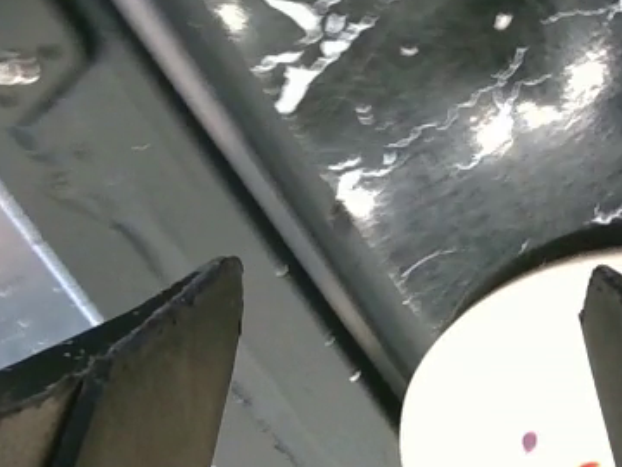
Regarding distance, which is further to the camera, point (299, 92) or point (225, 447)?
point (225, 447)

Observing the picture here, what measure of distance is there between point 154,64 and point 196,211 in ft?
0.188

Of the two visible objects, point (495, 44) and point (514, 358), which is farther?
point (514, 358)

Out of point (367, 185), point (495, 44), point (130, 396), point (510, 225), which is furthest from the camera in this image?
point (367, 185)

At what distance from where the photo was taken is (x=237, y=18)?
0.220 metres

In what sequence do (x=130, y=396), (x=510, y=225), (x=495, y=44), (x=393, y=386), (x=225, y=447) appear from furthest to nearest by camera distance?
(x=225, y=447), (x=393, y=386), (x=510, y=225), (x=495, y=44), (x=130, y=396)

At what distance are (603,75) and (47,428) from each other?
148mm

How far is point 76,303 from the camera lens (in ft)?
1.138

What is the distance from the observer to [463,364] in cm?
22.2

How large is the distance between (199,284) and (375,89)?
99mm

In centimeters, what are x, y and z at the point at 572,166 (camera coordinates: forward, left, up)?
(18.2, -7.4, 1.9)

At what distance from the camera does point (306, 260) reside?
262mm

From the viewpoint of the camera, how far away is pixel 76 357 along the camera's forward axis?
0.099 m

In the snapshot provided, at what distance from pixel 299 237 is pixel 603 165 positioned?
11.8cm

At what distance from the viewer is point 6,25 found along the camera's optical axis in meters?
0.274

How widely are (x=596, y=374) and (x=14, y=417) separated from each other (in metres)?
0.105

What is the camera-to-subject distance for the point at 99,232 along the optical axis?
1.009 ft

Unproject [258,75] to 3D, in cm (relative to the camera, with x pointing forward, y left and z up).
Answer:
(22.6, 1.7, 5.3)

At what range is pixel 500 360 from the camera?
217mm

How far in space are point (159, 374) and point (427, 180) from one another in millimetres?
124

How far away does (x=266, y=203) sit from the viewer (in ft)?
0.847

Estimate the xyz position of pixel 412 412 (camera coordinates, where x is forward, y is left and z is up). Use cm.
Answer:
(23.9, -3.6, -6.3)

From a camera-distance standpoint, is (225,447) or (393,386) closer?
(393,386)
